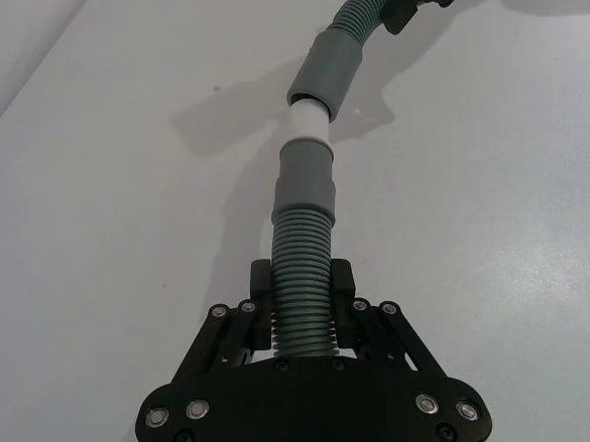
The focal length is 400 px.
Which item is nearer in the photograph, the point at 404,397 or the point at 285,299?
the point at 404,397

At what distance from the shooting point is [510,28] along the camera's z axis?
36.6 cm

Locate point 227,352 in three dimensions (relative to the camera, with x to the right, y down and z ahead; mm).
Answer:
(-21, 41, 121)

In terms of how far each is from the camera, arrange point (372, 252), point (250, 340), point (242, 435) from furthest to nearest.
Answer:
point (372, 252)
point (250, 340)
point (242, 435)

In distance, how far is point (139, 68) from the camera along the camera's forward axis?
300mm

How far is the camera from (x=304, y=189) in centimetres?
16.0

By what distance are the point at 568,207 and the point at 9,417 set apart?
342mm

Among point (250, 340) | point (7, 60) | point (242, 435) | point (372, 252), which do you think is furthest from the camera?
point (7, 60)

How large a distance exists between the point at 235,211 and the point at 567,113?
0.273m

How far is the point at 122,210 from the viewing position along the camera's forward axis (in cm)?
23.6

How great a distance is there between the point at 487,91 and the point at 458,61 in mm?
38

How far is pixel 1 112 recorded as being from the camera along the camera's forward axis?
27.0cm

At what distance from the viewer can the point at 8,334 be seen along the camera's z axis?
0.194 meters

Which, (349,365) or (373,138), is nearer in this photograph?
(349,365)

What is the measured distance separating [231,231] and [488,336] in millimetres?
156

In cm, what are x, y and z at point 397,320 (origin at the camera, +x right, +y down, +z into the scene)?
(3.6, 3.5, 13.8)

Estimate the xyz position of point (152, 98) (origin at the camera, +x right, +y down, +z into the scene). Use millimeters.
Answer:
(-103, -89, 286)

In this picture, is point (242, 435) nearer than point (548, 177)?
Yes

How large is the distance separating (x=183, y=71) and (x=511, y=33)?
0.293m

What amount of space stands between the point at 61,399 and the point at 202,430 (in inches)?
5.20

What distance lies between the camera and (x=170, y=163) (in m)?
0.257

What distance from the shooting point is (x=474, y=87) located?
322 mm

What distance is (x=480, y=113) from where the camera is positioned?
30.7 centimetres
